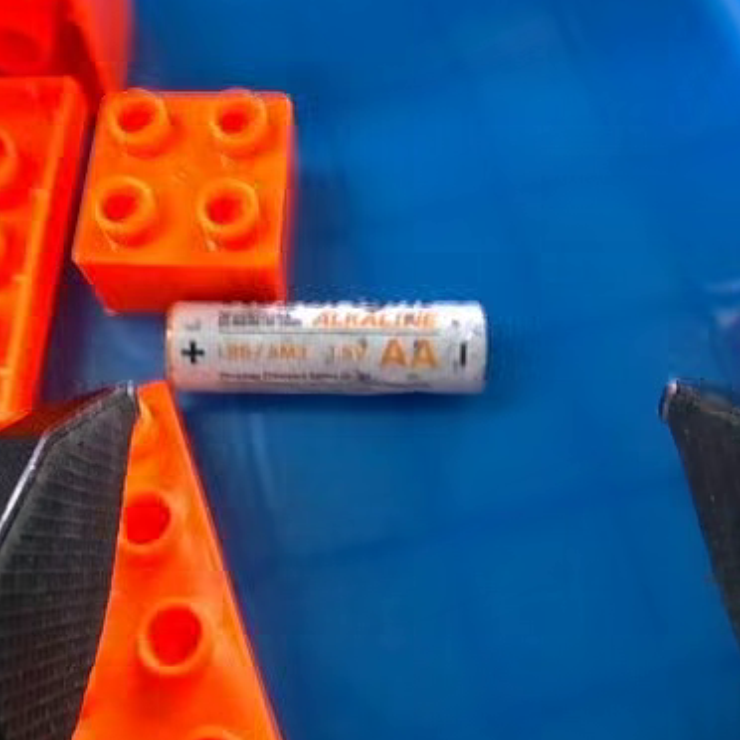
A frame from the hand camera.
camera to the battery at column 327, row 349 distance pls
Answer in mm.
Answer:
The depth is 120 mm.
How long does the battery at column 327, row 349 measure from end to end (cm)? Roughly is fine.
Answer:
Looks like 5 cm.
